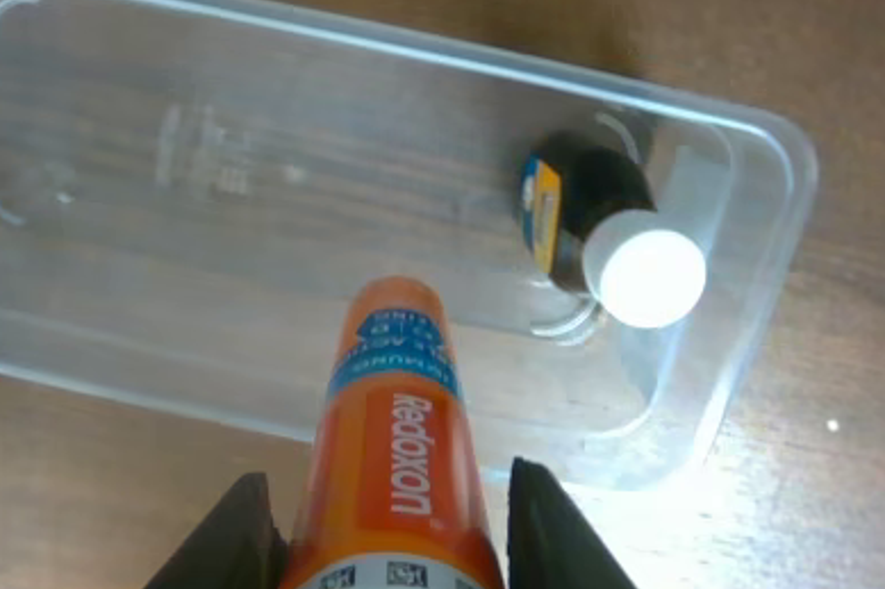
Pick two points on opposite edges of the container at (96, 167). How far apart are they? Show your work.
Real span ~ 13.8 cm
Edge pixels: (202, 416), (289, 7)
Span in pixels = sqrt((289 - 202)**2 + (416 - 7)**2) = 418 px
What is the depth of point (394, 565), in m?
0.073
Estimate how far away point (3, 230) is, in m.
0.338
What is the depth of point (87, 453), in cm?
37.2
